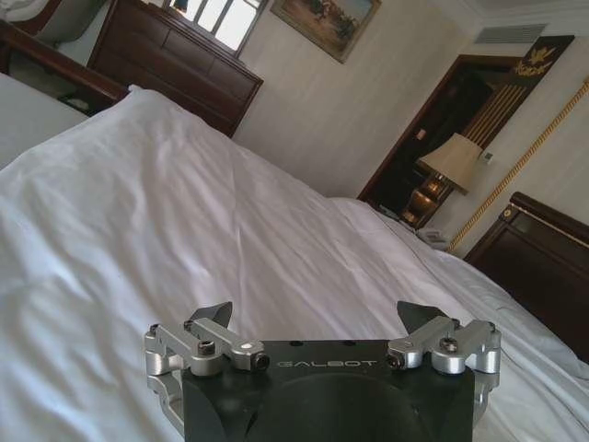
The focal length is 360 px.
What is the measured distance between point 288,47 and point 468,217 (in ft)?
6.999

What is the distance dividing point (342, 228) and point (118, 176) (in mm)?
839

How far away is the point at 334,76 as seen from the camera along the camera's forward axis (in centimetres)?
344.1

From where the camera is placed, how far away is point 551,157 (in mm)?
2217

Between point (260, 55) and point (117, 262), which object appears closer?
point (117, 262)

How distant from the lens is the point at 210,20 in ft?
9.909

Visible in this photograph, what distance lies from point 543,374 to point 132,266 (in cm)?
102.0

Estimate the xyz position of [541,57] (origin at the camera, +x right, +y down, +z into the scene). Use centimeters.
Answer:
(177.8, -122.4, 260.9)

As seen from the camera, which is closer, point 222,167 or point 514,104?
point 222,167

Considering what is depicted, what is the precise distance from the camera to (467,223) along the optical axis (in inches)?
100.67

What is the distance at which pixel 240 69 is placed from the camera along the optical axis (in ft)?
9.263

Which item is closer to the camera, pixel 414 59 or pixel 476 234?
pixel 476 234

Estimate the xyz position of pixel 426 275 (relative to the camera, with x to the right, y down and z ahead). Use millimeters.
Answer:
(445, 170, 1240)

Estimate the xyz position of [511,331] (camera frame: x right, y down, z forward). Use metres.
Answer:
(0.700, 0.344, 1.173)

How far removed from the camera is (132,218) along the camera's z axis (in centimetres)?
60.1

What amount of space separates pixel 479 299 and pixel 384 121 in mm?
2781

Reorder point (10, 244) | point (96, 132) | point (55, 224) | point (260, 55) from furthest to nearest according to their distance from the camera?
point (260, 55), point (96, 132), point (55, 224), point (10, 244)

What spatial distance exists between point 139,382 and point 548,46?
10.929 feet

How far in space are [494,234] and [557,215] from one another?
1.228 ft

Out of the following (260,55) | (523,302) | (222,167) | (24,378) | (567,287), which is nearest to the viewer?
(24,378)

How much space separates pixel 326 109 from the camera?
3.562m

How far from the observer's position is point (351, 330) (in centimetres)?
73.8

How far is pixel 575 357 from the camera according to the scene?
5.196 ft
